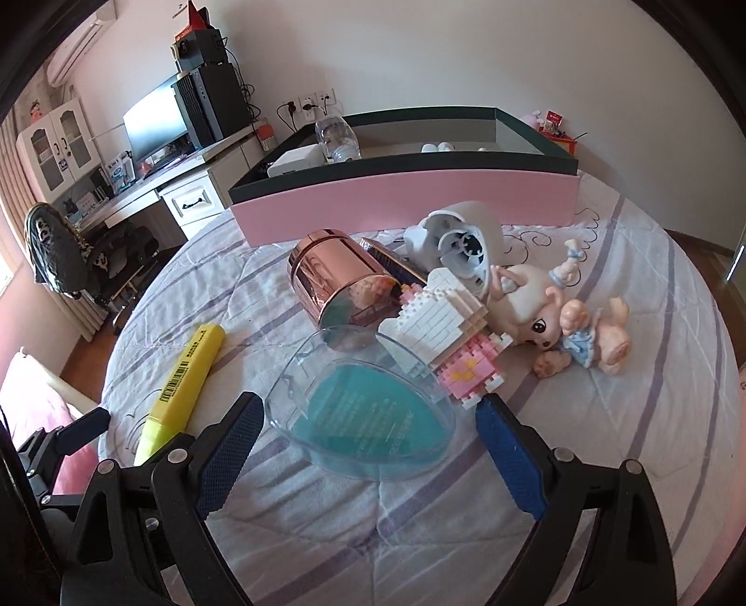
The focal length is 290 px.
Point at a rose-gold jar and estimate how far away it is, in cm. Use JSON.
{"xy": [340, 285], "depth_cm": 12.5}
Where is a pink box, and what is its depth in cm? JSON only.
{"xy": [392, 201], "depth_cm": 19.6}
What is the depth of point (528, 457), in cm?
6.7
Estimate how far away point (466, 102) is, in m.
0.952
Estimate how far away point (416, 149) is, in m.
0.328
